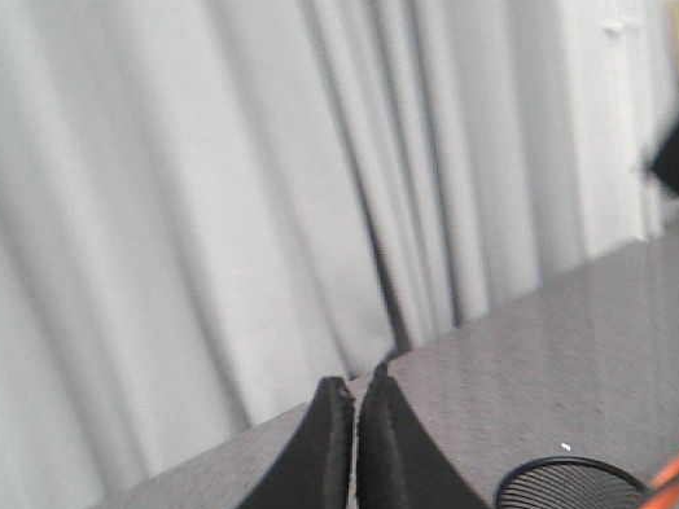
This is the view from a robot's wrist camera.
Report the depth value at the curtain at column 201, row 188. About 631 millimetres.
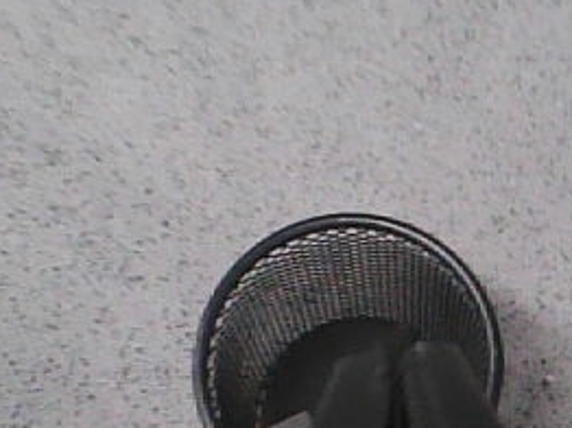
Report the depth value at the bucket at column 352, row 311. About 370 millimetres.
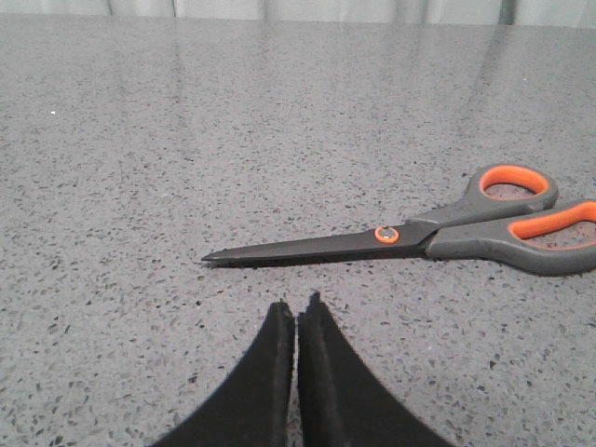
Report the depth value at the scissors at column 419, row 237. About 207 millimetres.
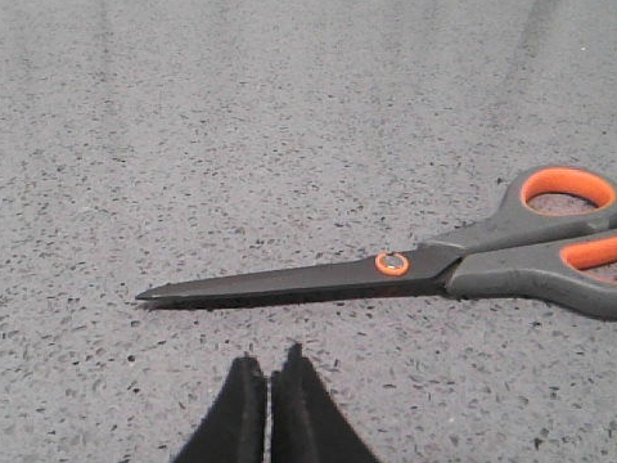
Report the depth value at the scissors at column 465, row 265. About 212 millimetres.
